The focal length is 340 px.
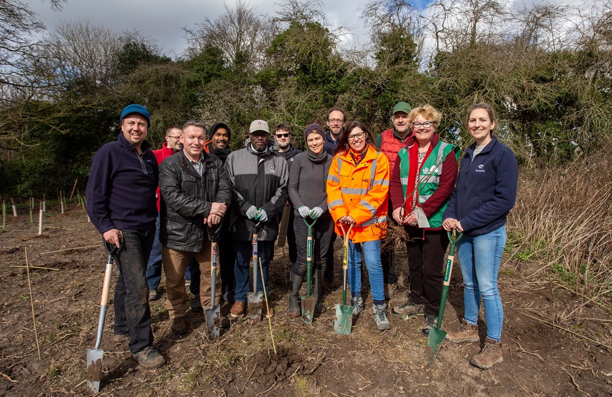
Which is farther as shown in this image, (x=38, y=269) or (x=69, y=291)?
(x=38, y=269)

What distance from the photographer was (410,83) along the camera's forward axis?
382 inches

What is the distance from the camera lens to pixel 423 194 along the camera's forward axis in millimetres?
3408

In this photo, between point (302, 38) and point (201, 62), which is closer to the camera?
point (302, 38)

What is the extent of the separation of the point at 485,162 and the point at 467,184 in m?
0.25

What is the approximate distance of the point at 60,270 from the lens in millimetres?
5668

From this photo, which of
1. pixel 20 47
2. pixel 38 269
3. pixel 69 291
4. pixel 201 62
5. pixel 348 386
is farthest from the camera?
pixel 201 62

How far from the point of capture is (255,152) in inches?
150

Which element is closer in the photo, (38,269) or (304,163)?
(304,163)

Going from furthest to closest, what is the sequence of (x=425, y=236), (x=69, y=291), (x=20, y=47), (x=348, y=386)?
(x=20, y=47)
(x=69, y=291)
(x=425, y=236)
(x=348, y=386)

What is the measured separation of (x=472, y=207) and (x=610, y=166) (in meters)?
4.03

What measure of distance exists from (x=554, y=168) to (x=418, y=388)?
6504 mm

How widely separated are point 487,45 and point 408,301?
907 centimetres

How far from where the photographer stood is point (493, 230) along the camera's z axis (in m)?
2.87

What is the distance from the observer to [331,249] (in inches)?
185

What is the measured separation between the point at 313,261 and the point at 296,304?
54cm

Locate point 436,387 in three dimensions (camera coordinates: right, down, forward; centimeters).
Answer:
(108, 156, 279)

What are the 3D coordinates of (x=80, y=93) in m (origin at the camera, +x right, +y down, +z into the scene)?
(-9.57, -4.44, 14.23)

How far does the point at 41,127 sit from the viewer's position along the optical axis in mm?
13164

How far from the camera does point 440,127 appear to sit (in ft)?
32.1

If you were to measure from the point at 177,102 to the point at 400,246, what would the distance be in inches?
538

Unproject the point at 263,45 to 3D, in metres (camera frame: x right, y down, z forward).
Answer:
(-1.83, -6.58, 14.41)

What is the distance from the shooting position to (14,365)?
312cm
